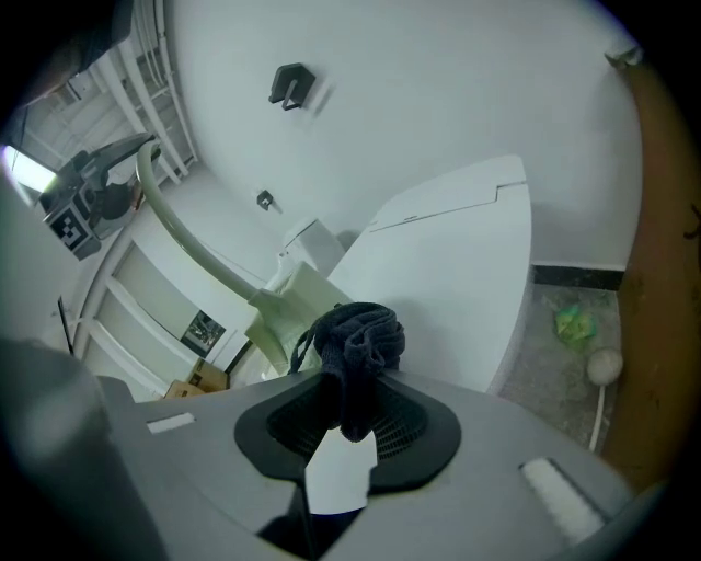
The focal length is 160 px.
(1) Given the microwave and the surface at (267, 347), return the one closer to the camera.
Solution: not in this picture
